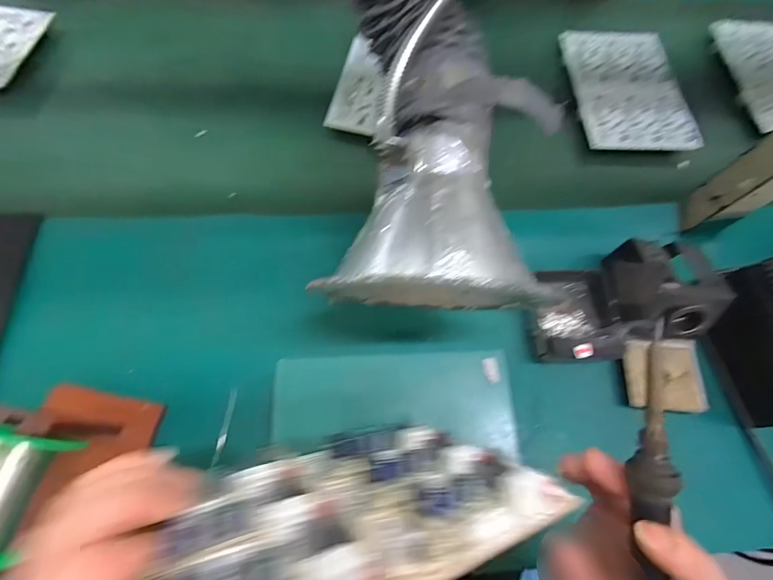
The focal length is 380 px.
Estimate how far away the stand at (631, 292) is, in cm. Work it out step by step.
Endpoints: (530, 336), (727, 283)
Actual size ~ 20.1 cm
Size in the image = sqrt((727 - 530)**2 + (336 - 283)**2) = 204 px
Depth = focal length * actual size / size in the image = 380 * 20.1 / 204 = 37.4 cm
